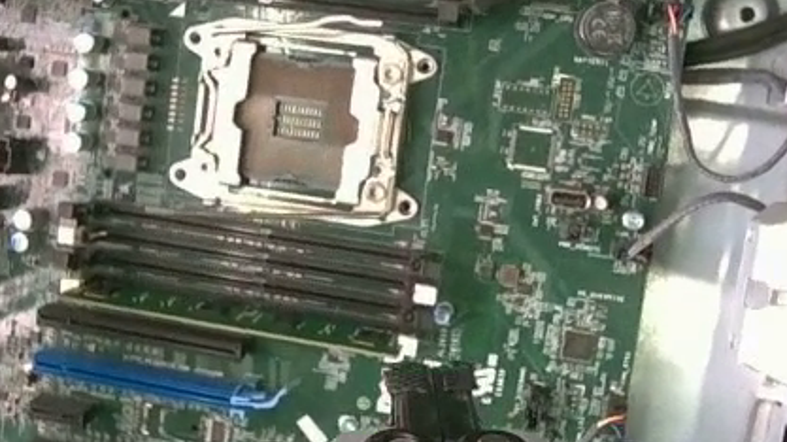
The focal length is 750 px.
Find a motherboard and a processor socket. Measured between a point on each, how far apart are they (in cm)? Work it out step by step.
Motherboard: pixel (259, 153), depth ≈ 29.9 cm
Processor socket: pixel (302, 102), depth ≈ 29.6 cm
Difference in the image plane ≈ 2.7 cm
Depth difference = 29.9 - 29.6 = 0.3 cm
Straight-line distance = √(difference in the image plane² + depth difference²) = √(2.7² + 0.3²) = 2.7 cm
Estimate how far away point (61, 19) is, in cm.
30.9
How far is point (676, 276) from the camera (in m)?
0.289
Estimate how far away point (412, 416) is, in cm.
13.1
